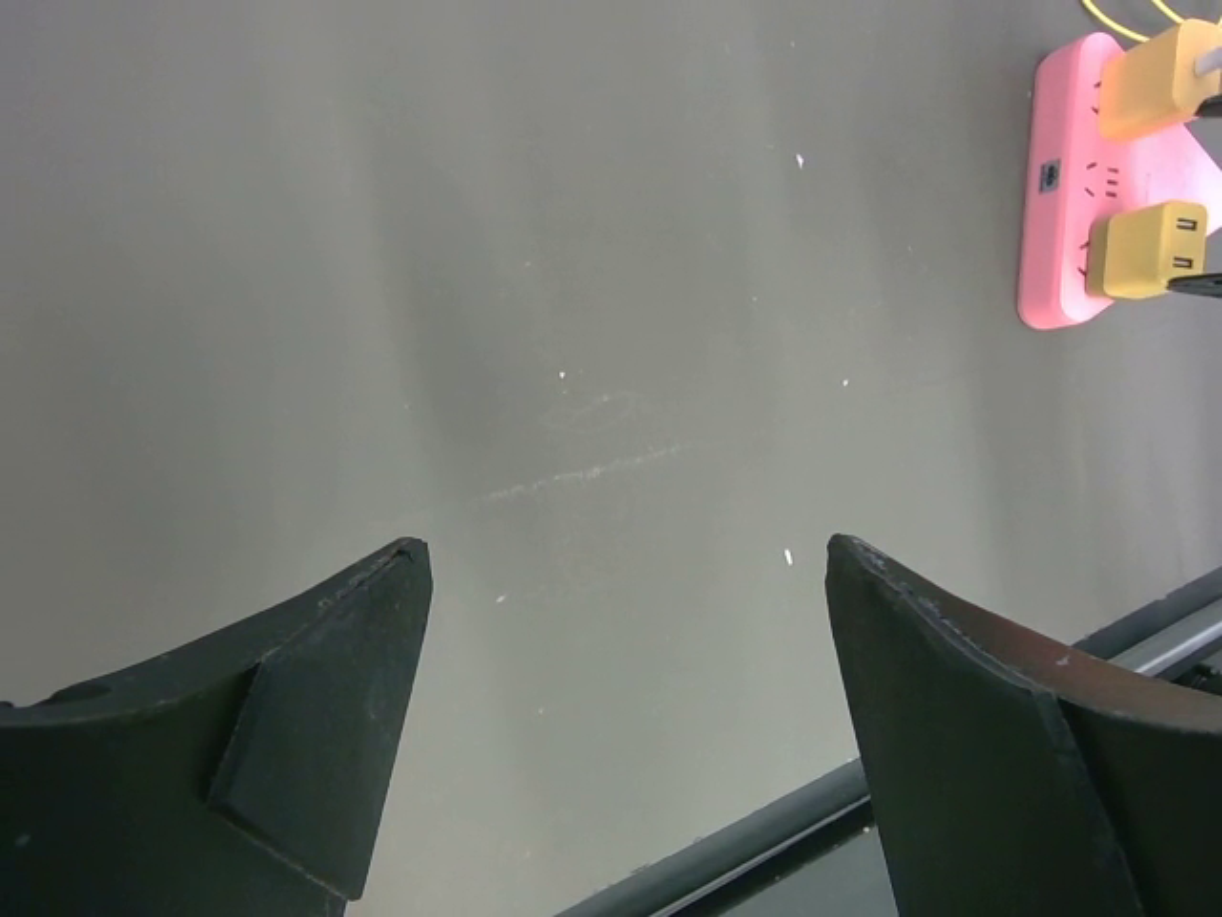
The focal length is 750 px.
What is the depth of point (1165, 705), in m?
0.07
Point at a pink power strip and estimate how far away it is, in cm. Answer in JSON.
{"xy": [1083, 176], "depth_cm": 38.9}
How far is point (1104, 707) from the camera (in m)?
0.07
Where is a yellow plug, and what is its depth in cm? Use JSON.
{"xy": [1148, 247], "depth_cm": 36.4}
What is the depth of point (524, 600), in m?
0.30
